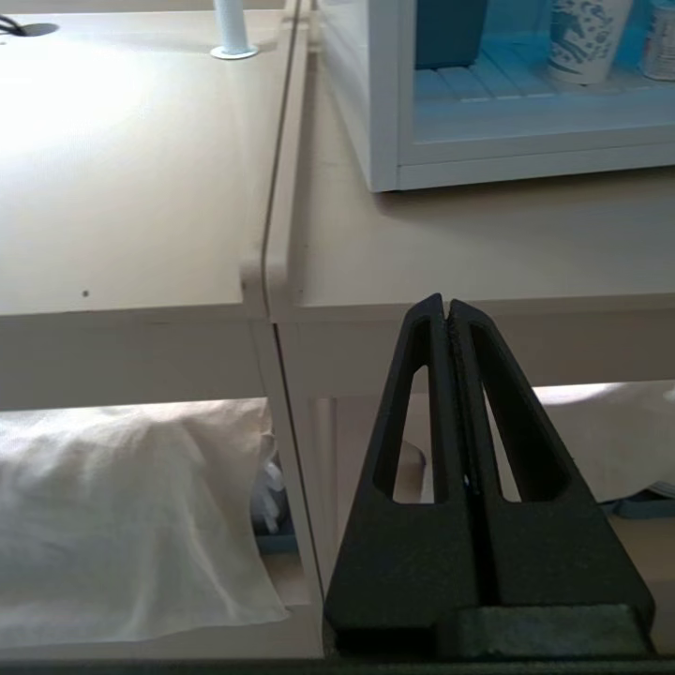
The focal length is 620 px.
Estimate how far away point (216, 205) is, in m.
0.481
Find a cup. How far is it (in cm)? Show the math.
Pixel: (594, 48)
Edges: (552, 38), (619, 43)
Size in the image = sqrt((619 - 552)**2 + (43 - 38)**2) = 67 px
Physical size ~ 5.5 cm
Depth = focal length * physical size / size in the image = 620 * 5.5 / 67 = 50.9 cm
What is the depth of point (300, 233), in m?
0.445
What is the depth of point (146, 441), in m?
0.671
